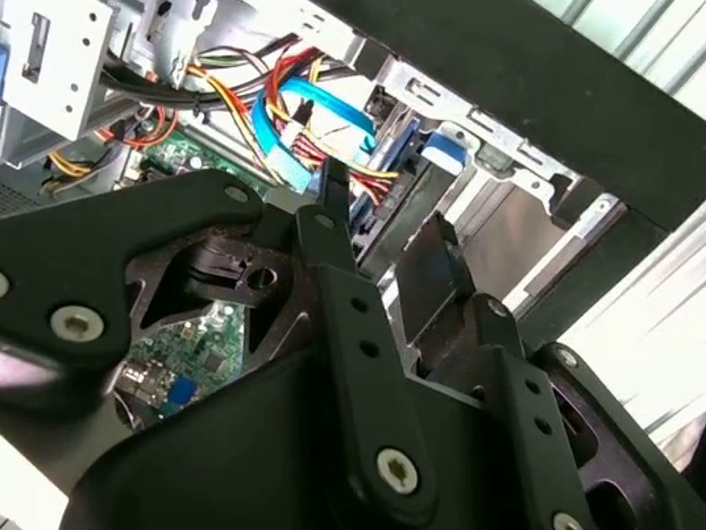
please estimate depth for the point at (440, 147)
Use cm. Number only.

19.7

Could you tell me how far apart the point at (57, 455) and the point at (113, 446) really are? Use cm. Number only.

0.8

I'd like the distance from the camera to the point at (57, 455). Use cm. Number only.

6.3

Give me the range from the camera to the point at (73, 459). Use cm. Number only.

6.4

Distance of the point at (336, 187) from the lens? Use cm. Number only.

13.8

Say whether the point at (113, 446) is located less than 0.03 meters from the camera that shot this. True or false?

false

